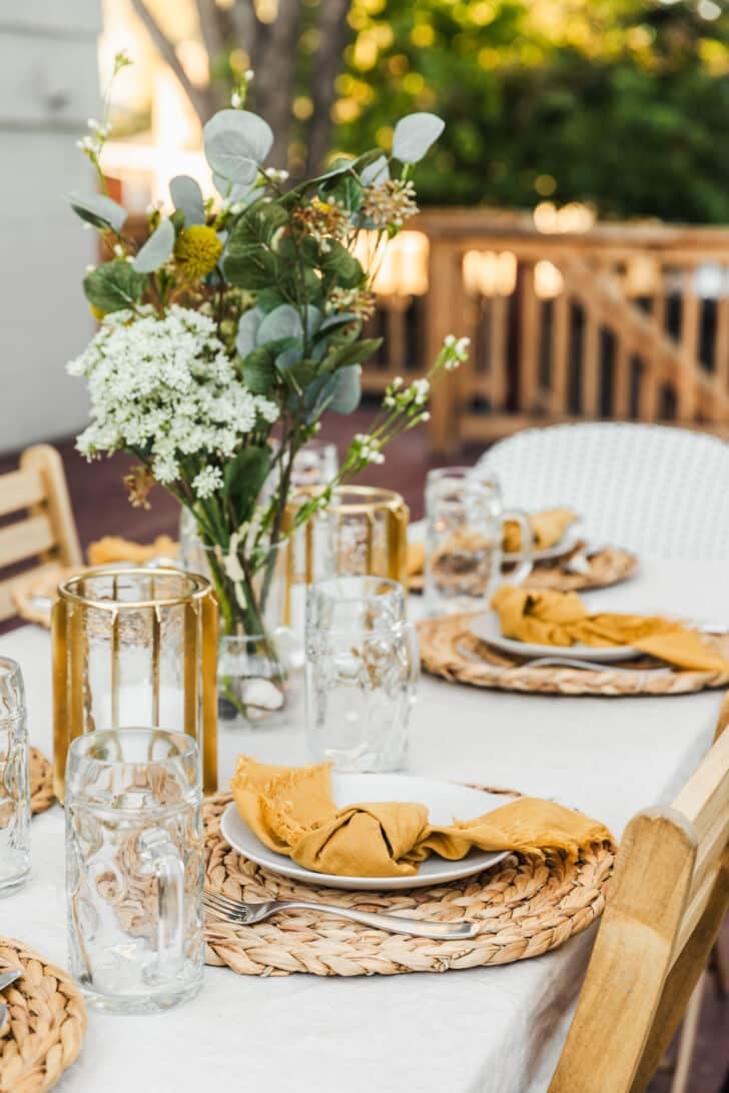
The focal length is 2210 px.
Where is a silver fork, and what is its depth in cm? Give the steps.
Position in the image: (363, 917)
Edges: (202, 902), (478, 930)
Size in the image = √((478 - 202)² + (930 - 902)²) = 277 px
Physical size ≈ 20.3 cm
Distance = focal length × physical size / size in the image = 2210 × 20.3 / 277 = 162.0 cm
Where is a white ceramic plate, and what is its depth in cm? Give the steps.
Position in the image: (383, 791)
Edges: (229, 843), (507, 799)
Size in the image = √((507 - 229)² + (843 - 799)²) = 281 px
Physical size ≈ 22.9 cm
Distance = focal length × physical size / size in the image = 2210 × 22.9 / 281 = 180.1 cm
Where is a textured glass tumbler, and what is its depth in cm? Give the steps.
Position in the image: (133, 869)
Edges: (131, 729), (138, 1011)
Size in the image = √((138 - 131)² + (1011 - 729)²) = 282 px
Physical size ≈ 19.4 cm
Distance = focal length × physical size / size in the image = 2210 × 19.4 / 282 = 152.0 cm
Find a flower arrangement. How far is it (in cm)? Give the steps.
Position in the image: (243, 335)
Edges: (226, 633), (243, 82)
Size in the image = √((243 - 226)² + (633 - 82)²) = 551 px
Physical size ≈ 49.3 cm
Distance = focal length × physical size / size in the image = 2210 × 49.3 / 551 = 197.7 cm
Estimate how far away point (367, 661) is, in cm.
196.0
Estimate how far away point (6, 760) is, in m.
1.691
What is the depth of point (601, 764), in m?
1.992
